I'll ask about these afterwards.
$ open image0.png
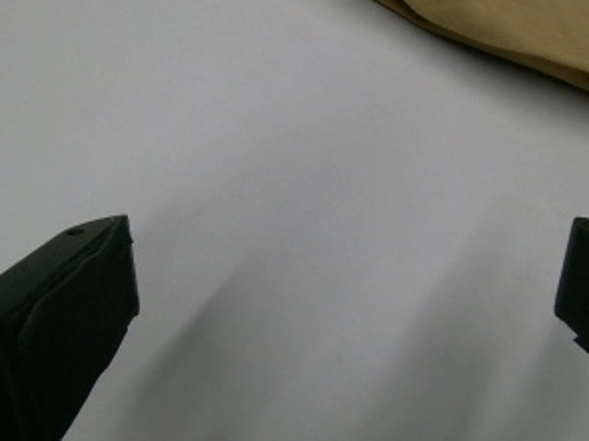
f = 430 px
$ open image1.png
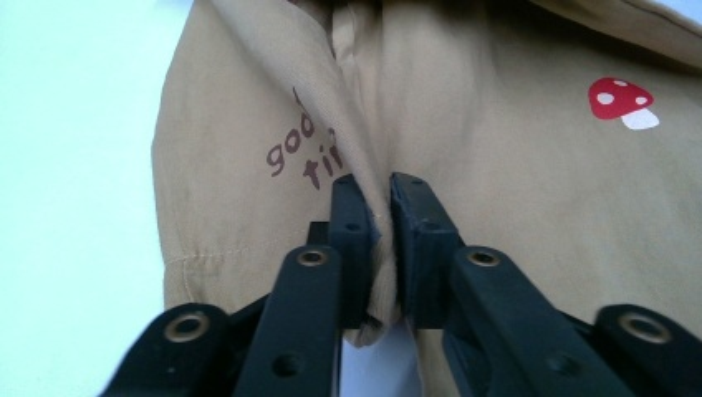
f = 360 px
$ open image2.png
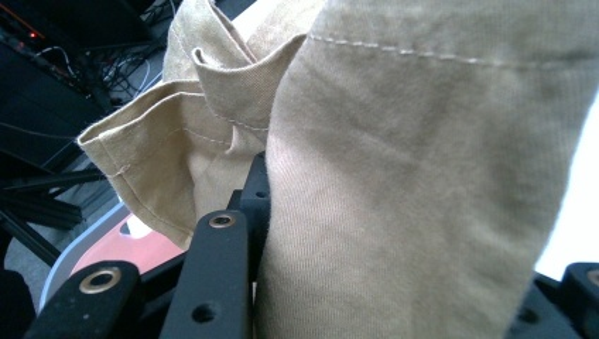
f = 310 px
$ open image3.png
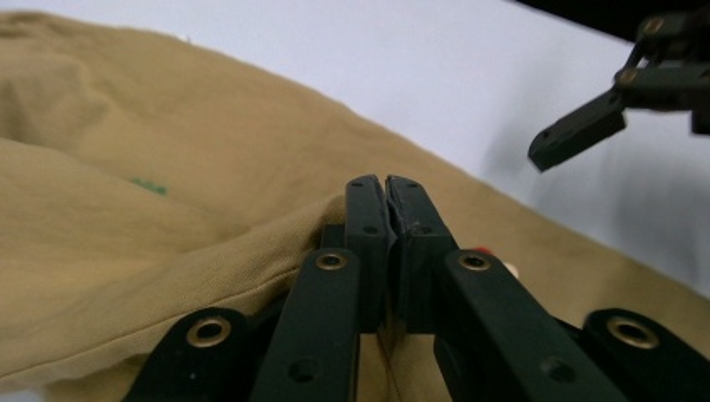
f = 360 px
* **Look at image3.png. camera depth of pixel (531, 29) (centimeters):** 29.5
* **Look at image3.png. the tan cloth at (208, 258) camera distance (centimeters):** 12.4
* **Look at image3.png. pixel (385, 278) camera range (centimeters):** 8.3
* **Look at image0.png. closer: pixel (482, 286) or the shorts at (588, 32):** pixel (482, 286)
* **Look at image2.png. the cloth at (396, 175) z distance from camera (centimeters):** 6.6
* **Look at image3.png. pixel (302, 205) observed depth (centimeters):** 17.7
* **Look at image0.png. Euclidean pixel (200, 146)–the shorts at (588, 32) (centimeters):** 15.6
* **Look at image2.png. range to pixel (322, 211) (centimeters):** 7.1
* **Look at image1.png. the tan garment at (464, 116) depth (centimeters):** 13.6
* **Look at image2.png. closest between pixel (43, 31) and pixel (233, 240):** pixel (233, 240)
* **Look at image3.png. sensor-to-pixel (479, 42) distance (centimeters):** 27.5
